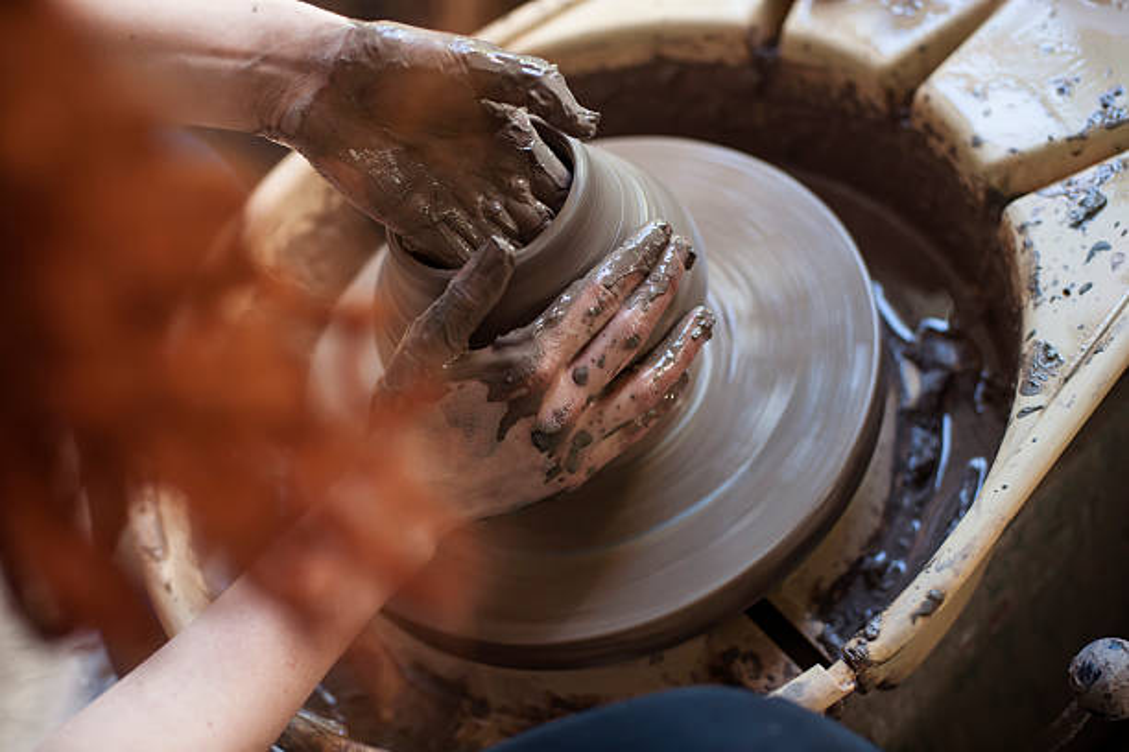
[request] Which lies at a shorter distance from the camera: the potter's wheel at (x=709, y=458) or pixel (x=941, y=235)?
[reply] potter's wheel at (x=709, y=458)
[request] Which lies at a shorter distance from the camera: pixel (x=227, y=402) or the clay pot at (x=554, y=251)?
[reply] clay pot at (x=554, y=251)
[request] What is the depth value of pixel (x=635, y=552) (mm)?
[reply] 805
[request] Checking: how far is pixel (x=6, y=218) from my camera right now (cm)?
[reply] 105.6
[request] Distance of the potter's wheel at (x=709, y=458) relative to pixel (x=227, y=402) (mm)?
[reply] 363
